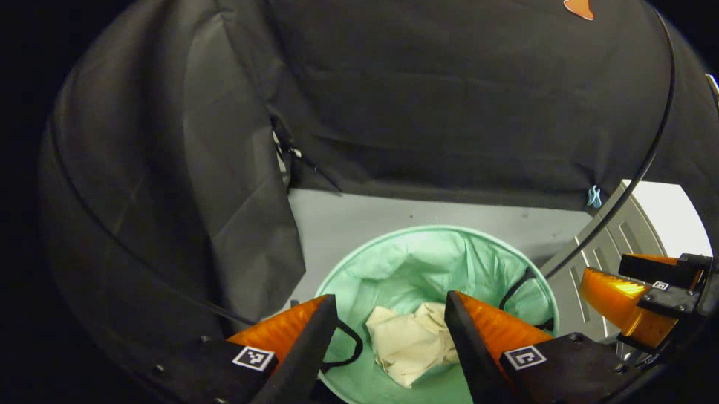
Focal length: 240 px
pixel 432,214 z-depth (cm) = 98.5
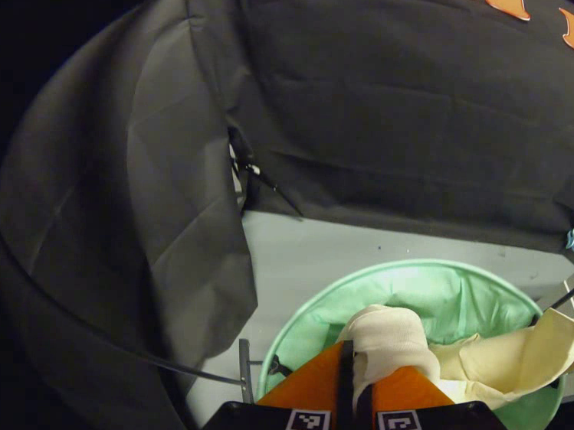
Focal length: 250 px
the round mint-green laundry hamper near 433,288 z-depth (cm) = 27.2
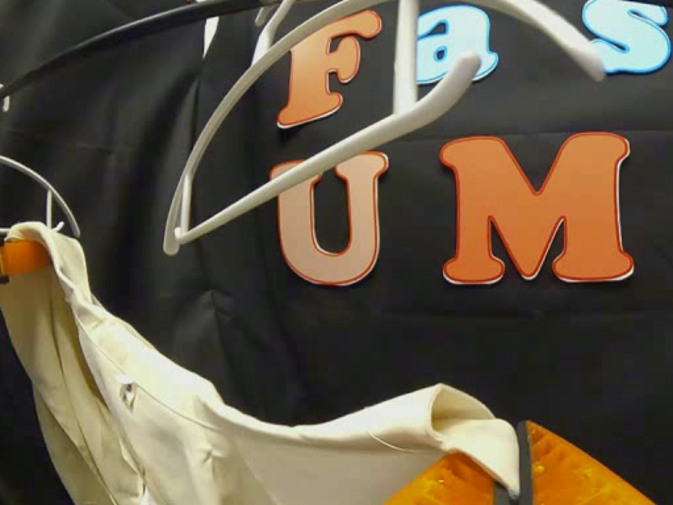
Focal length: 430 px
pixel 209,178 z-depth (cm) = 122.8
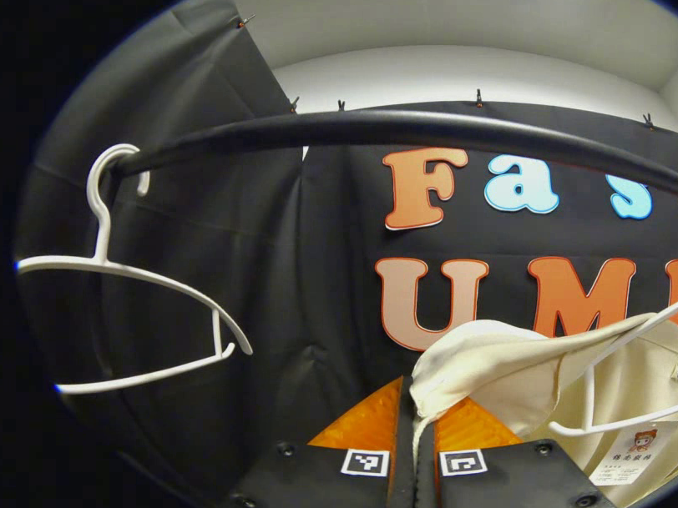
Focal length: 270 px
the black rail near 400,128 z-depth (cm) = 9.4
